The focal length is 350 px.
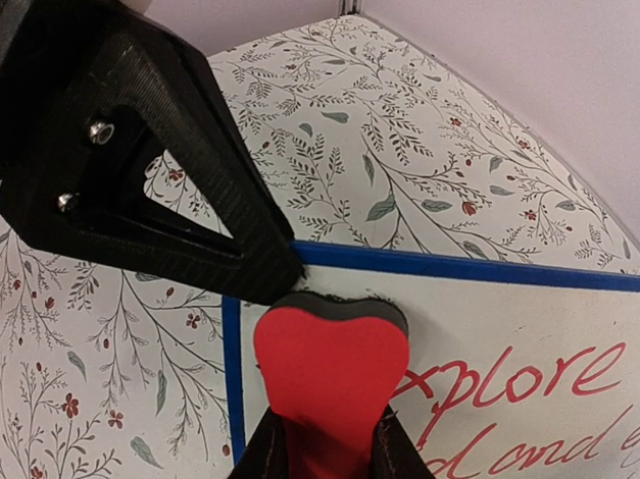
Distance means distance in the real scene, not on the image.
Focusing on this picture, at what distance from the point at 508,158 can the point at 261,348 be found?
14.87 inches

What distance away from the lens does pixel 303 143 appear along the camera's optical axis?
1.144ft

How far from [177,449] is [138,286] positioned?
0.14m

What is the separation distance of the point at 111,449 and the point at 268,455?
0.22 m

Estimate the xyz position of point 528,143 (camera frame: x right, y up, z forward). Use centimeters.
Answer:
(26.0, 12.1, 37.1)

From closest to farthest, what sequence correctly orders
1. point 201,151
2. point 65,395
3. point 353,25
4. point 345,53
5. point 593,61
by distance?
point 201,151 < point 65,395 < point 593,61 < point 345,53 < point 353,25

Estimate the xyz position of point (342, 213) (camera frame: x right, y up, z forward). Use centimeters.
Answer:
(2.0, 2.3, 30.7)

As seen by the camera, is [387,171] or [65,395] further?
[387,171]

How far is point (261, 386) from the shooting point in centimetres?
11.0

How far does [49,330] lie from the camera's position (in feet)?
0.78

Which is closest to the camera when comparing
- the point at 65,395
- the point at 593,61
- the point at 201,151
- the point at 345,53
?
the point at 201,151

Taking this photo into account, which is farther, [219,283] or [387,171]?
[387,171]

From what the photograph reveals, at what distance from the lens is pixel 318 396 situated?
0.264 feet

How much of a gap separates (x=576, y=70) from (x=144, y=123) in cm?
44.4

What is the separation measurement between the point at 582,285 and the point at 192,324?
0.25 metres

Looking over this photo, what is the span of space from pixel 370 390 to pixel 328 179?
26.4cm

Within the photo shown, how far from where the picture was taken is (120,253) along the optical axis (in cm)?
8.2

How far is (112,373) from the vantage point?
0.23 m

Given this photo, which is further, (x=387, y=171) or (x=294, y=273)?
(x=387, y=171)

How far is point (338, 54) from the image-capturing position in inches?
17.35

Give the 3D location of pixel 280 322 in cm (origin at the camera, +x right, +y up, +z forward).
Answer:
(-0.9, -2.0, 8.0)

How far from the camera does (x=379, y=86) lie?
40.5cm

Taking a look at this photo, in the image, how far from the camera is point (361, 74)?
1.367 feet
